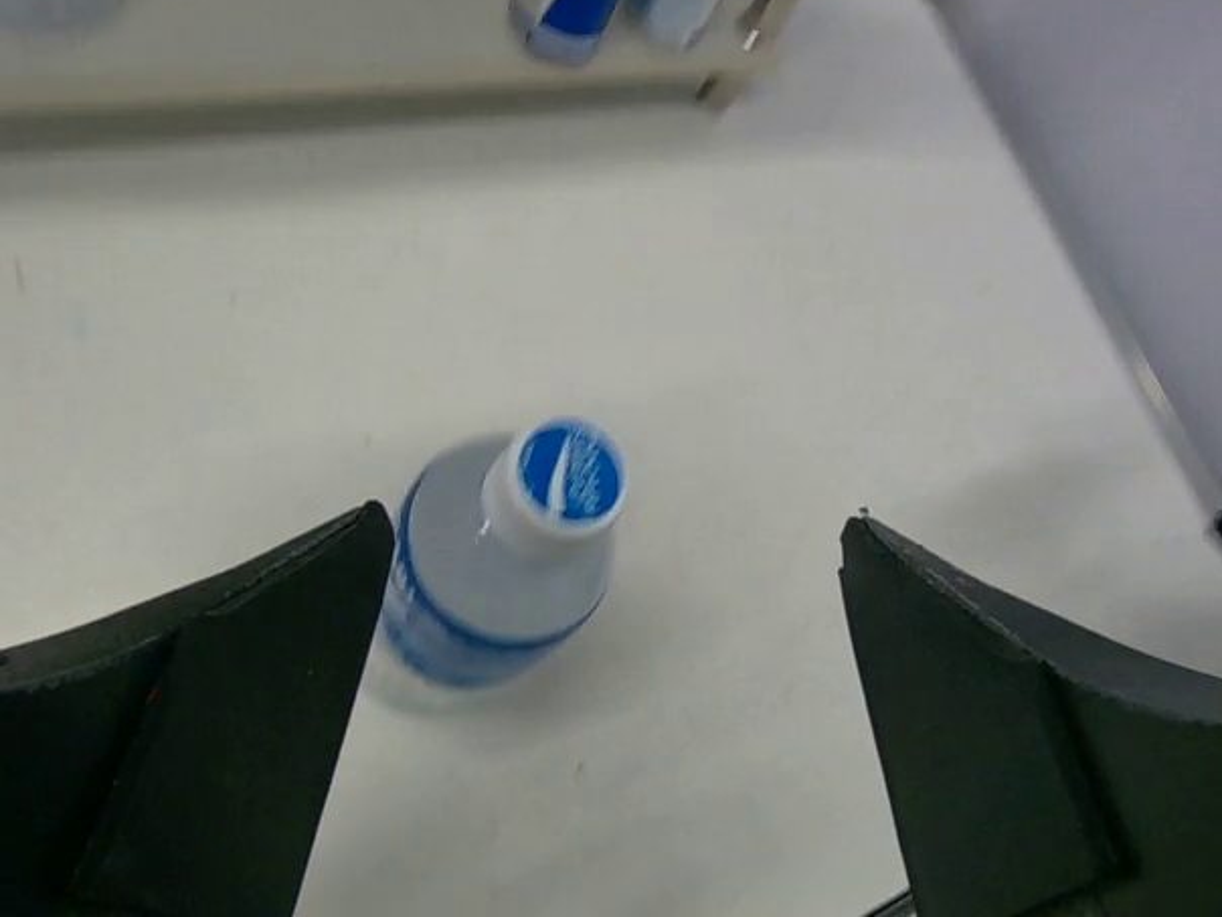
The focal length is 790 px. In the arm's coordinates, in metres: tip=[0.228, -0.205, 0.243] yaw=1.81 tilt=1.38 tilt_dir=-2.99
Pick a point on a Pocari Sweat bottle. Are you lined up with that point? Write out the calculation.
Pocari Sweat bottle: pixel (500, 571)
Going straight down, the gripper lands at: (525, 602)
Offset right in the image: about -0.008 m
Offset up in the image: about 0.007 m
Image right, in the arm's axes = (cos(yaw), sin(yaw)) = (cos(1.81), sin(1.81)) = (-0.237, 0.972)
Image up, in the arm's axes = (-sin(yaw), cos(yaw)) = (-0.972, -0.237)
Move = offset right * image right + offset up * image up = -0.008 * (-0.237, 0.972) + 0.007 * (-0.972, -0.237) = (-0.005, -0.009) m
Goal = tip + move = (0.228, -0.205) + (-0.005, -0.009) = (0.223, -0.214) m
Distance to move = sqrt((-0.005)^2 + (-0.009)^2) = 0.010 m
Lined up (within 0.02 m)? 0.010 < 0.02, so yes
